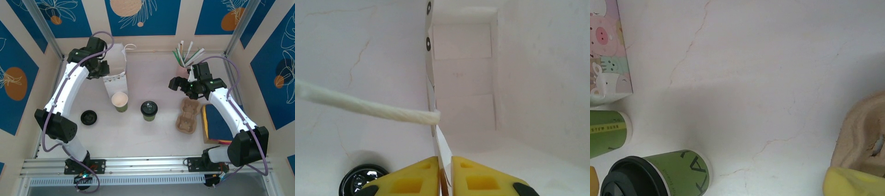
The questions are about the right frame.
tool tip to the takeout coffee at (654, 191), distance please
In cm, please. Just the number.
13.7

